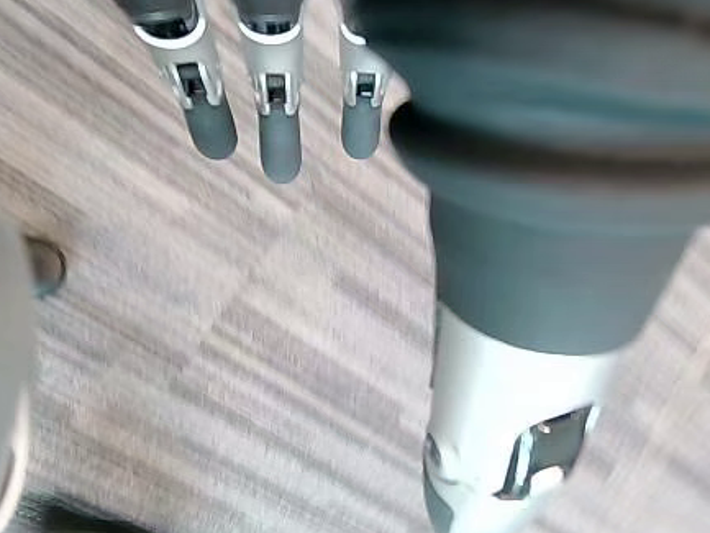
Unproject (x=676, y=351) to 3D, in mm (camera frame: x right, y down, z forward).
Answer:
(546, 145, 853)

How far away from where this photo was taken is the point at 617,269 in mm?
97

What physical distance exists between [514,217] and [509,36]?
0.031 meters

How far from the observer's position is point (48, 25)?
0.524 meters

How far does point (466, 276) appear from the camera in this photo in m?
0.108

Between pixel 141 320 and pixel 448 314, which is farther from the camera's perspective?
pixel 141 320

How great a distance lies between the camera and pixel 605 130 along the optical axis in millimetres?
79

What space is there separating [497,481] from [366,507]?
1.895ft

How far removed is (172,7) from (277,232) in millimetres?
517

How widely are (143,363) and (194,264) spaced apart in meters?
0.125

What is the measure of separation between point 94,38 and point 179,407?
1.382ft

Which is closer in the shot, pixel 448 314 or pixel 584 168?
pixel 584 168

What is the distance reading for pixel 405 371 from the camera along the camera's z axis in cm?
67.2

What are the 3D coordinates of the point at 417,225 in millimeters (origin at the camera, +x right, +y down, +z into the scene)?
(86, -57, 688)

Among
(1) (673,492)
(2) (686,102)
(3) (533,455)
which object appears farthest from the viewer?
(1) (673,492)

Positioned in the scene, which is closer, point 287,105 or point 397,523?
point 287,105

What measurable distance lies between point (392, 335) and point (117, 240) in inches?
14.15

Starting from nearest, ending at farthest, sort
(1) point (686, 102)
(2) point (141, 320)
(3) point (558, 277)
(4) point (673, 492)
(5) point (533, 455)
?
(1) point (686, 102)
(3) point (558, 277)
(5) point (533, 455)
(2) point (141, 320)
(4) point (673, 492)

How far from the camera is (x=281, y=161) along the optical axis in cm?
17.8

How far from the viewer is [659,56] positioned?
0.069m

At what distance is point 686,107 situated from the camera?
0.074 metres

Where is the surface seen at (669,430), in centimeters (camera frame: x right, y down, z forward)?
(52.9, 27.6, 84.1)

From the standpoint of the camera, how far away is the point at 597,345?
0.110 meters
